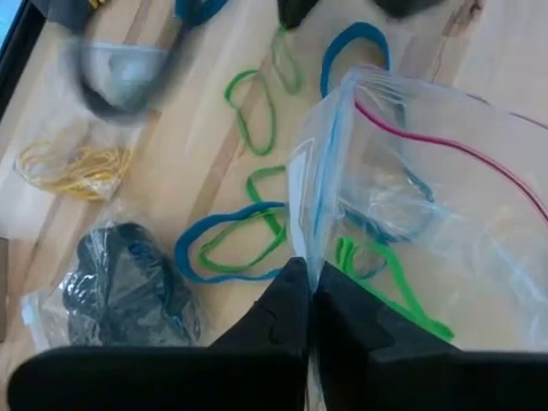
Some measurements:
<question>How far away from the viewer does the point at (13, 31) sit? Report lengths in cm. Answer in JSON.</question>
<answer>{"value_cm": 41.2}</answer>
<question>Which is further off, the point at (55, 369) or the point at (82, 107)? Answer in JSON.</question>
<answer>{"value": "point at (82, 107)"}</answer>
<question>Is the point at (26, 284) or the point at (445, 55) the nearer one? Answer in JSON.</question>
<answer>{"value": "point at (445, 55)"}</answer>
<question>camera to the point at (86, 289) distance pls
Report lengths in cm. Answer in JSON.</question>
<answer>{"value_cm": 25.9}</answer>
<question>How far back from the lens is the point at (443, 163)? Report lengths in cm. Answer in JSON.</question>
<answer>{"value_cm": 23.4}</answer>
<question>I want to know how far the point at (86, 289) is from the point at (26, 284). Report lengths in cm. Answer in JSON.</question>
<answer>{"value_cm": 14.2}</answer>
